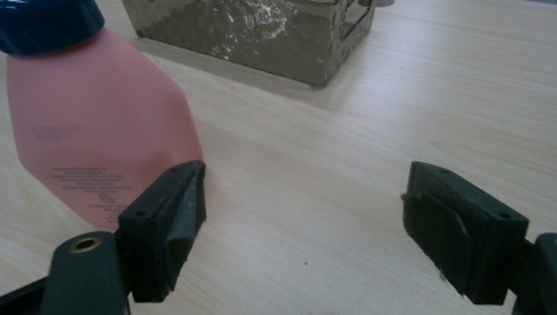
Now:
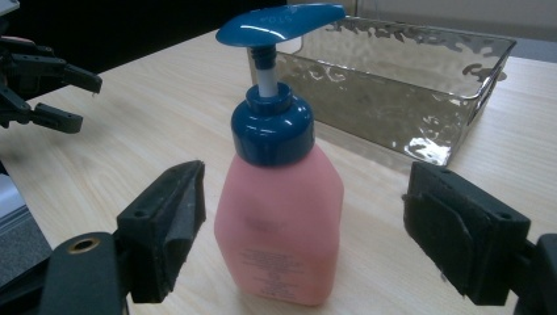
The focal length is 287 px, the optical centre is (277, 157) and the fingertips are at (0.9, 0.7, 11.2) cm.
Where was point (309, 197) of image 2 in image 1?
[105, 93]
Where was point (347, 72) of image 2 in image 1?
out of view
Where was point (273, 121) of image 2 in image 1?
out of view
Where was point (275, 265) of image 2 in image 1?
[98, 184]
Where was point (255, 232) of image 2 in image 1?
[50, 144]
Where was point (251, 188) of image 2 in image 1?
[26, 88]
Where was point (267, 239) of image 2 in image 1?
[67, 150]
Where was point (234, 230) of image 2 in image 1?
[29, 147]
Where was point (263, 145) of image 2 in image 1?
[18, 26]
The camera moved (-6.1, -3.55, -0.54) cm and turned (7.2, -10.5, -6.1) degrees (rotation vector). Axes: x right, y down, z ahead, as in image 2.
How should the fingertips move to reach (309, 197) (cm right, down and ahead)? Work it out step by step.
In image 1: (105, 93)
Lens distortion: small
Corrected for the turn = (105, 93) rotated by (-7.2, 10.5, 6.1) degrees = (178, 120)
Disparity in x = 178 - 309 = -131 px
Pixels from centre = 178 - 277 = -99 px
Depth = (focal length * move right - pixels from centre * move ahead) / disparity = (287 * (-6.1) - (-99) * (-0.54)) / (-131) = (-1750.7 - 53.46) / (-131) = -1804.16 / (-131) = 13.8 cm
Right of the camera = (x - centre x) * depth / focal length = (309 - 277) * 13.8 / 287 = 1.5 cm
Down from the camera = (y - centre y) * depth / focal length = (197 - 157) * 13.8 / 287 = 1.9 cm
Offset = (right, down, depth) - fingertips = (1.5, 1.9, 13.8) - (0.9, 0.7, 11.2) = (0.6, 1.2, 2.6) cm
Between the fingers? no
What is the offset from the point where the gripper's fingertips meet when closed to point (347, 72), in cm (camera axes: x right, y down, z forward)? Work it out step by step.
In image 1: out of view, so can't triangulate
Depth by eye ≈ 27.7 cm
Right of the camera = (x - centre x) * depth / focal length = (347 - 277) * 27.7 / 287 = 6.8 cm
Down from the camera = (y - centre y) * depth / focal length = (72 - 157) * 27.7 / 287 = -8.2 cm
Offset = (right, down, depth) - fingertips = (6.8, -8.2, 27.7) - (0.9, 0.7, 11.2) = (5.9, -8.9, 16.5) cm
Between the fingers? no
